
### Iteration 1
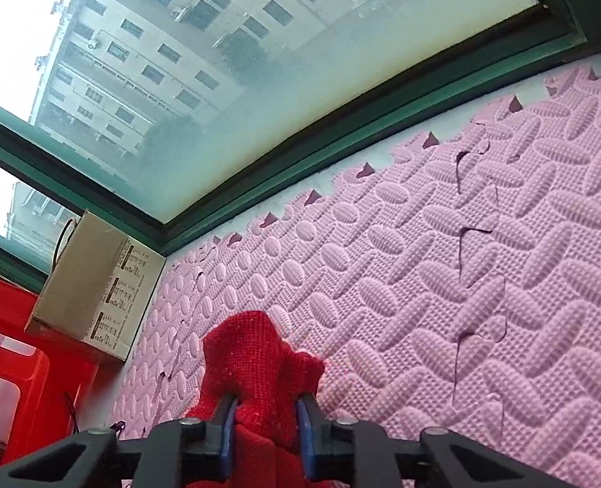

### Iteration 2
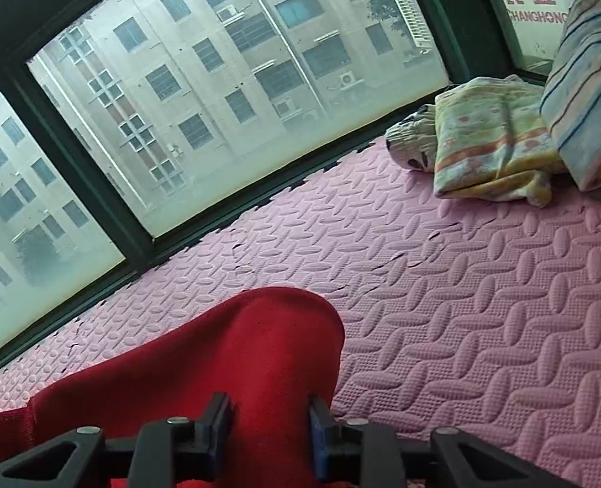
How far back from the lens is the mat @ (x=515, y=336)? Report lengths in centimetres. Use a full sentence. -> The z-distance from the camera to the mat @ (x=515, y=336) is 21.9 cm.
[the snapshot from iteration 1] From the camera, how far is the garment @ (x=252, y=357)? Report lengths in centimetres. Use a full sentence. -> The depth of the garment @ (x=252, y=357) is 14.2 cm.
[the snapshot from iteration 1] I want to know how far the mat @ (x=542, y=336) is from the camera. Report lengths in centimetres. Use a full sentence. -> The estimated depth of the mat @ (x=542, y=336) from the camera is 13.4 cm.
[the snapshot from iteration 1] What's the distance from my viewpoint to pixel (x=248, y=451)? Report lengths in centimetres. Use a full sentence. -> Measured from the camera, pixel (x=248, y=451) is 11.6 cm away.
